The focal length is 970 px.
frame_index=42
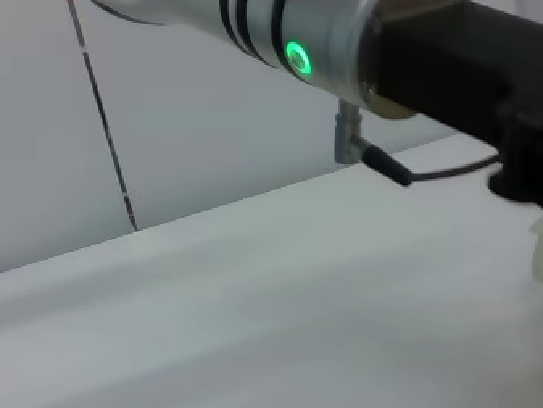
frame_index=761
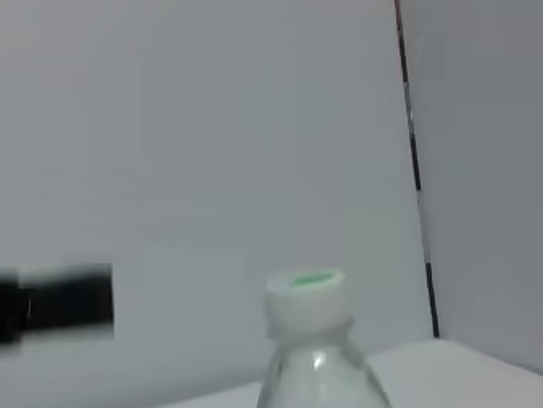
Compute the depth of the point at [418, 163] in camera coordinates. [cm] 84.6
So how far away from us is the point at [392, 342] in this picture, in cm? 86.0
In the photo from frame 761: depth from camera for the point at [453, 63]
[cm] 77.0
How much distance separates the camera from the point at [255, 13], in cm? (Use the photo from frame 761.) 79.5
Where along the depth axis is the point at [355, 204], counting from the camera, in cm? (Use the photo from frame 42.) 80.9
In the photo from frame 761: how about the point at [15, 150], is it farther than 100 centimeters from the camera No
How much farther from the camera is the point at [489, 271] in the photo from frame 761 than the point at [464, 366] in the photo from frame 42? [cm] 27.9
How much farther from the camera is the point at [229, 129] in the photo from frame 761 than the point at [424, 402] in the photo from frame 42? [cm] 32.5
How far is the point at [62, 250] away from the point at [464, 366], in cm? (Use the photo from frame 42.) 48.9
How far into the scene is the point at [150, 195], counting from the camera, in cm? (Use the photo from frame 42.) 89.5
